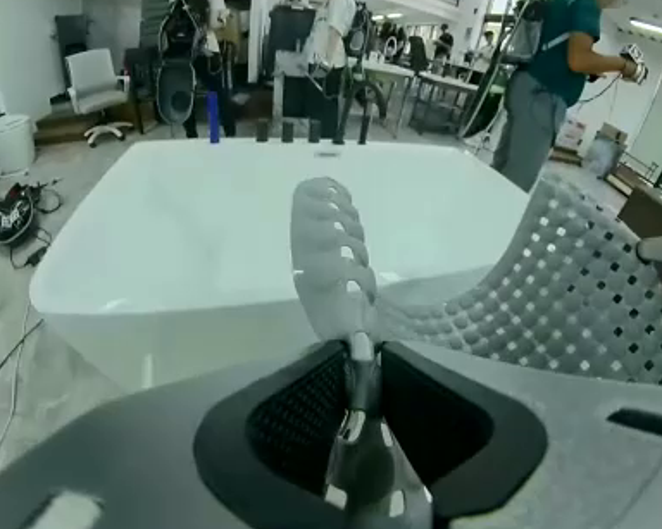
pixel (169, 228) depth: 55 centimeters
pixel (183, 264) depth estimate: 49 centimeters
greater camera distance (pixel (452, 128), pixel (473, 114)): pixel (452, 128)
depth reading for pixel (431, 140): 297 centimeters
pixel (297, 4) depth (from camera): 205 centimeters
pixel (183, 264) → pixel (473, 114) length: 132 centimeters
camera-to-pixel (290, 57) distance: 198 centimeters
